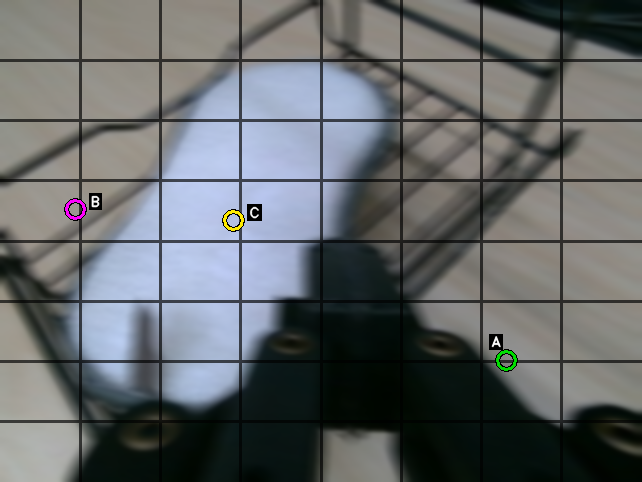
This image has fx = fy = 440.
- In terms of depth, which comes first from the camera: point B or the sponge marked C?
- the sponge marked C
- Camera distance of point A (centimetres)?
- 17.2 cm
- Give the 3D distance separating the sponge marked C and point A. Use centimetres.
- 11.7 cm
